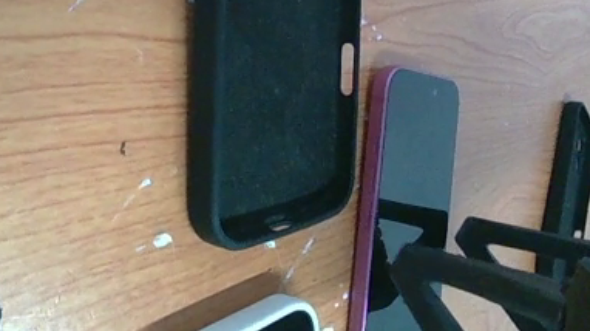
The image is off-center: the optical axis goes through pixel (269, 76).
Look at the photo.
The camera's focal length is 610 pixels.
Work out the vector from the gripper's fingertips to the phone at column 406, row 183, giving x, y, z in millimeters along the camera axes x right, y down, z forward. -> (59, 12, 169)
